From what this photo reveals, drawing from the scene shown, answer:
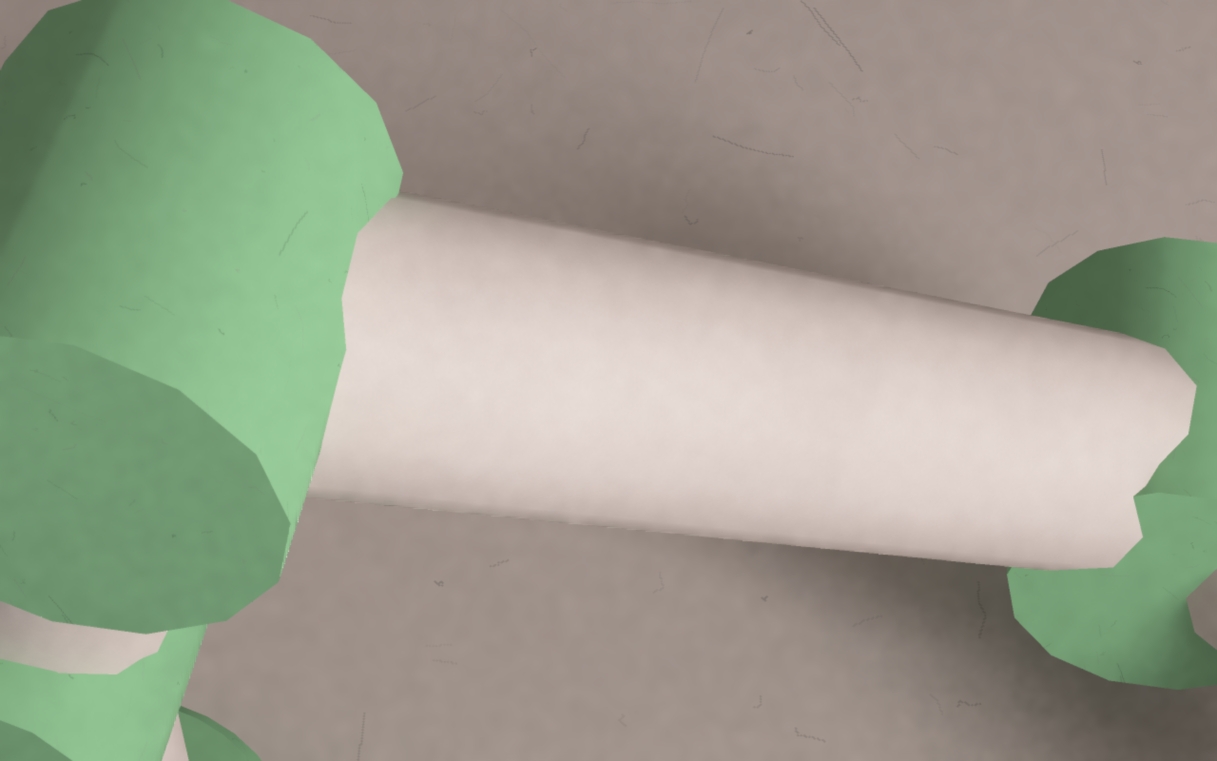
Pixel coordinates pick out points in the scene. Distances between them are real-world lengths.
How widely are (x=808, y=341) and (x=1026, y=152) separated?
15.12 inches

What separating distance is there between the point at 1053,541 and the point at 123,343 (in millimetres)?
311

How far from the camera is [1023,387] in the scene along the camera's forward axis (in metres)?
0.648

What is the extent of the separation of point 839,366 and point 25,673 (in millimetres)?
208

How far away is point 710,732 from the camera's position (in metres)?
0.778

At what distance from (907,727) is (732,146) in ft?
0.896

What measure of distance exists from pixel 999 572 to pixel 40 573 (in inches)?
15.81

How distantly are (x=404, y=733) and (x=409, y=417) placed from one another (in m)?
0.273

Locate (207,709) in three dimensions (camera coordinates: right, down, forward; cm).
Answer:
(-12.8, 10.5, 78.3)

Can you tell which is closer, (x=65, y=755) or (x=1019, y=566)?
(x=65, y=755)

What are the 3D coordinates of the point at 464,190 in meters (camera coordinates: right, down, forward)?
(-0.055, -0.073, 0.940)

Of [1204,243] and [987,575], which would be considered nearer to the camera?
[1204,243]

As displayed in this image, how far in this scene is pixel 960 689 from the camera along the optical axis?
790mm

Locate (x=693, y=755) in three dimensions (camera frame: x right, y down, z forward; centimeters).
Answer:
(2.7, 11.9, 77.2)

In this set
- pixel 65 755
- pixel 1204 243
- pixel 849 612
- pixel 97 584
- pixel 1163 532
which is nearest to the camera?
pixel 97 584

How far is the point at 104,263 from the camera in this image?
0.464 m

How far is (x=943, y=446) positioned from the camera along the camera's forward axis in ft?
2.054

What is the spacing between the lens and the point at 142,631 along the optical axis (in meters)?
0.517

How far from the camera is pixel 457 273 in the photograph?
0.532 m

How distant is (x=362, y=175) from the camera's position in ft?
1.712

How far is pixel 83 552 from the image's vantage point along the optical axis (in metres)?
0.499

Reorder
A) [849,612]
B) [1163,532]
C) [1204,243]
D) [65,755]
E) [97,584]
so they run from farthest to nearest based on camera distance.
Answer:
[849,612]
[1204,243]
[1163,532]
[65,755]
[97,584]
